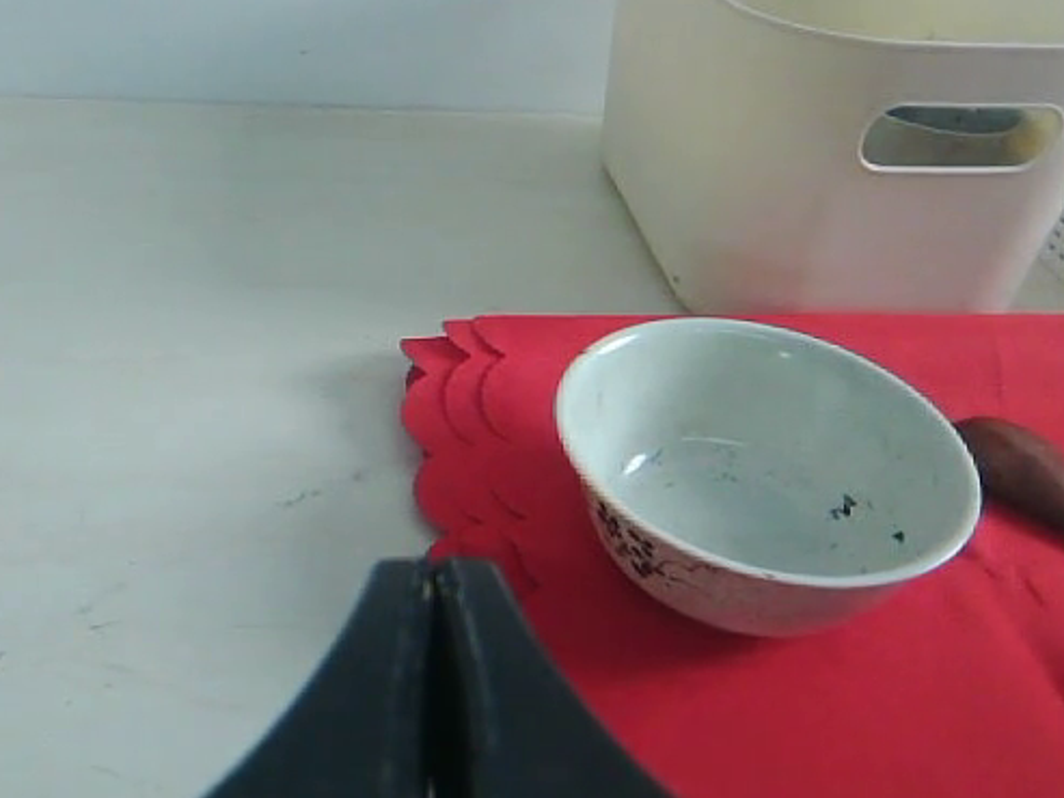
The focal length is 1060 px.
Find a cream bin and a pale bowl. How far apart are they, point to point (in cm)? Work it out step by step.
Cream bin: pixel (868, 100), depth ~ 38.0 cm
Pale bowl: pixel (765, 469), depth ~ 35.6 cm
Difference in the image plane ~ 13.6 cm
Depth difference = 38.0 - 35.6 = 2.4 cm
Straight-line distance = sqrt(difference in the image plane**2 + depth difference**2) = sqrt(13.6**2 + 2.4**2) = 13.8 cm
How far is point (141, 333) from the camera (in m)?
0.452
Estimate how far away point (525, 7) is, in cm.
62.2
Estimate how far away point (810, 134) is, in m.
0.393
